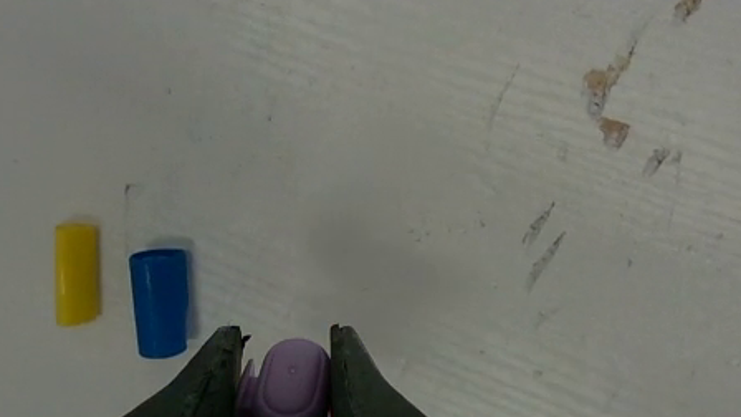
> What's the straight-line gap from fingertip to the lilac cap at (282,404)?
The lilac cap at (282,404) is 1.1 in away.
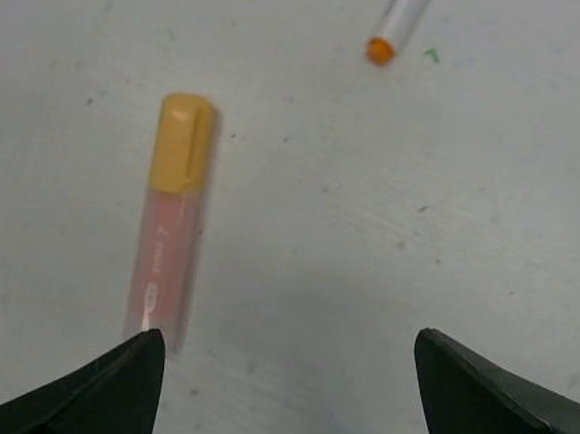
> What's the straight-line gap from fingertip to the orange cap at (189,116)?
The orange cap at (189,116) is 4.7 in away.
